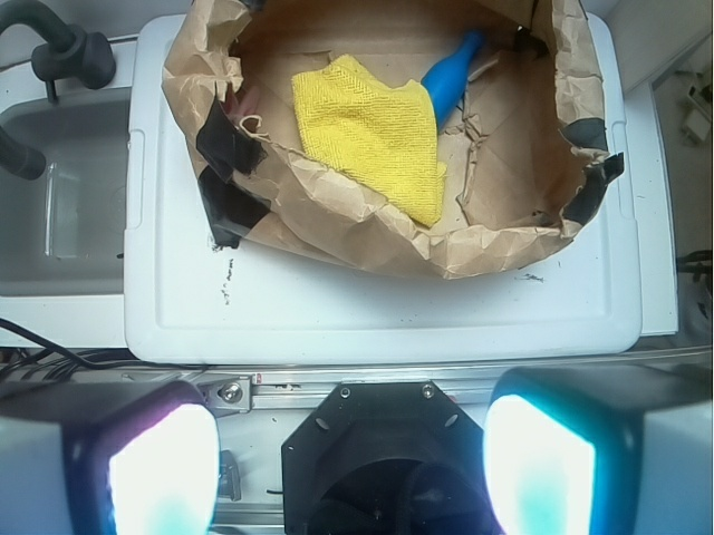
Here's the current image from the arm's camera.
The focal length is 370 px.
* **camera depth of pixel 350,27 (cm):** 30.3
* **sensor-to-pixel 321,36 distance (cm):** 30.6
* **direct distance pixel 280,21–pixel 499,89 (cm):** 19.0
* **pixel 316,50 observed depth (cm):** 31.2
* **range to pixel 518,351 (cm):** 32.2
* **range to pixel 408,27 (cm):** 30.1
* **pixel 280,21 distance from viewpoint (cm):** 29.9
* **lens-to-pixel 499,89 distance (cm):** 29.0
